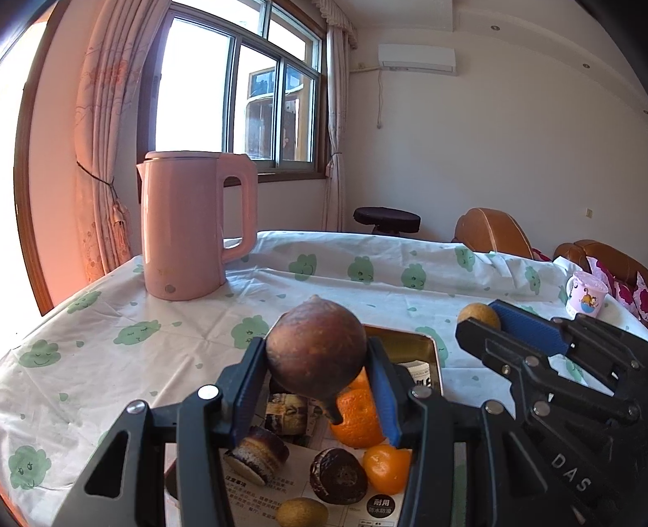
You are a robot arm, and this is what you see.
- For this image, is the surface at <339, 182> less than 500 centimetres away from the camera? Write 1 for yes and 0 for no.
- 1
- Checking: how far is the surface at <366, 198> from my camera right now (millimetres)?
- 2546 millimetres.
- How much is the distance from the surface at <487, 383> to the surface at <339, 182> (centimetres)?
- 229.5 centimetres.
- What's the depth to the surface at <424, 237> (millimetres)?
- 2439 millimetres.
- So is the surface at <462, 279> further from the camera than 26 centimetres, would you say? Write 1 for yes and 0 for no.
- 1
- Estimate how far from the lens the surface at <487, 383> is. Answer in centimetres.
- 20.5 centimetres.
